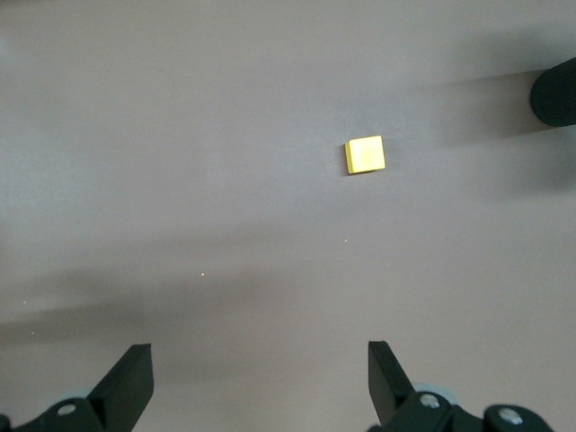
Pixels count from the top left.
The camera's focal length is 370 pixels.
> If I'm looking through this camera, how far away is the yellow block in centimeters? Round it. Number only. Don't guess: give 'N/A' if it isn't shown.
55
